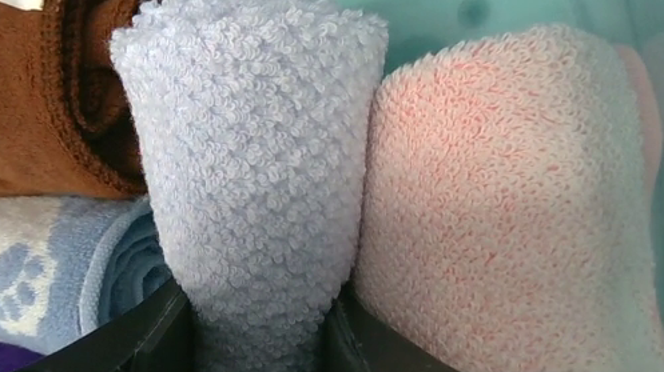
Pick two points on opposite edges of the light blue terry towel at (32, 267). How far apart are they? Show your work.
Physical span ≈ 5.4 cm
Edge pixels: (32, 198), (32, 350)
Apparent span = 350 - 198 = 152 px
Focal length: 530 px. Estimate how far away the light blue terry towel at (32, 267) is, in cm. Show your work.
Distance from the camera = focal length × physical span / apparent span = 530 × 5.4 / 152 = 18.8 cm
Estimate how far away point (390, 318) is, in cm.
11.7
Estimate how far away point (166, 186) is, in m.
0.105
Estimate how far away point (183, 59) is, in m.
0.094
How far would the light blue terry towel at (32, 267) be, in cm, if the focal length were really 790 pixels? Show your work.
Distance from the camera = focal length × physical span / apparent span = 790 × 5.4 / 152 = 28.1 cm
